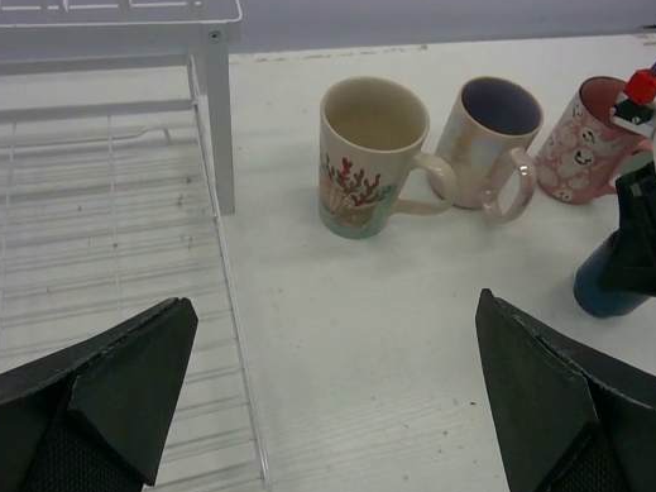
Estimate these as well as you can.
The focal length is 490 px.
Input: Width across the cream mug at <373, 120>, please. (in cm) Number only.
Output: 10.1
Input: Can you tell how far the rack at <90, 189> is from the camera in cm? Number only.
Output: 49.1
